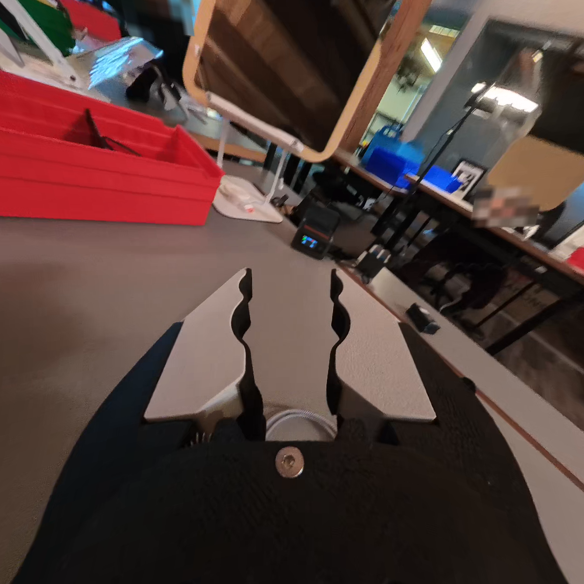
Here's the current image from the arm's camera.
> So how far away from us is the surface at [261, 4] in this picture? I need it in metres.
Approx. 0.441 m
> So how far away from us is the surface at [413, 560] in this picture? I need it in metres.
Approx. 0.039 m
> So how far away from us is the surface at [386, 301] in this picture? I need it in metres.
Approx. 0.513 m
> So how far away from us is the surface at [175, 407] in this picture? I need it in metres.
Approx. 0.065 m
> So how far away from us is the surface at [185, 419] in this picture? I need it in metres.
Approx. 0.062 m
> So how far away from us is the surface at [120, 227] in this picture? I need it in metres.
Approx. 0.351 m
